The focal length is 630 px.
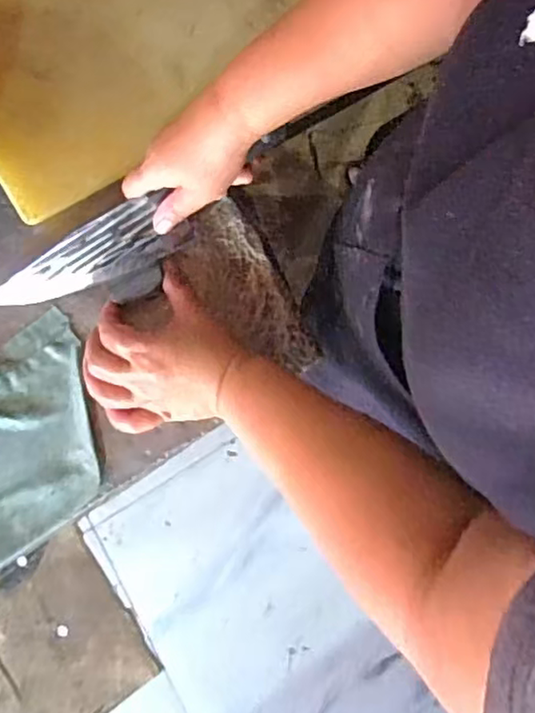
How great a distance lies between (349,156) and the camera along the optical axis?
138.6 cm

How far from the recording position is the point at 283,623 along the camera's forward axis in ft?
4.660

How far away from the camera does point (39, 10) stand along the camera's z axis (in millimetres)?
498

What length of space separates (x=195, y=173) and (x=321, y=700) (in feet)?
4.142

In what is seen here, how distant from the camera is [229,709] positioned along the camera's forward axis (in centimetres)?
141.2

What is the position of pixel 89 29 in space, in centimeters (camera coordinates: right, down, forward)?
(-16.3, -30.4, 51.4)

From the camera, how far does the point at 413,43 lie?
367 millimetres

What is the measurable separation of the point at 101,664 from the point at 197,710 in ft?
0.661

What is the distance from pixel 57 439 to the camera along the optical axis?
55.8 centimetres

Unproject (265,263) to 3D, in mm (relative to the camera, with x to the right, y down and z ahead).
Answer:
(-3, -93, 561)

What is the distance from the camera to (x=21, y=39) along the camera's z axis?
0.495 metres

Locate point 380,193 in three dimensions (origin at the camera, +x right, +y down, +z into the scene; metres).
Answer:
(0.074, -0.114, 0.407)

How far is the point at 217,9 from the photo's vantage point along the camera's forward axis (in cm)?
54.2

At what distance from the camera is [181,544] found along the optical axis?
54.61 inches

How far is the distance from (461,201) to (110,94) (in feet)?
1.325

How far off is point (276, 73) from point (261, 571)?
3.882 ft

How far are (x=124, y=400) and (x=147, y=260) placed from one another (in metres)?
0.116
